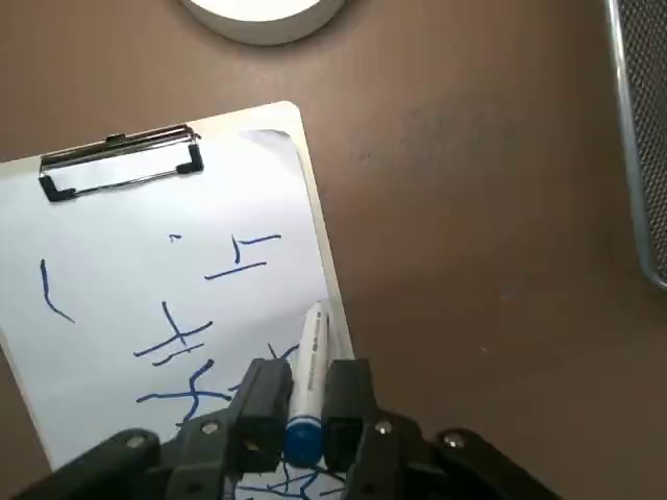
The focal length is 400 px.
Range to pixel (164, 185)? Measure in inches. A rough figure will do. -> roughly 10 in
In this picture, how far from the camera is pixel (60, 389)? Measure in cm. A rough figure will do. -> roughly 27 cm
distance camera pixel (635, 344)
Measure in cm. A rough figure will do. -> roughly 29 cm
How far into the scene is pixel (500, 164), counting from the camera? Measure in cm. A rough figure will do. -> roughly 26 cm
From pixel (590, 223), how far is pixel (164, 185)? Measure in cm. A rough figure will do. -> roughly 28 cm
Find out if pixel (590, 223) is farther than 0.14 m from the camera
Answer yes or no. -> yes
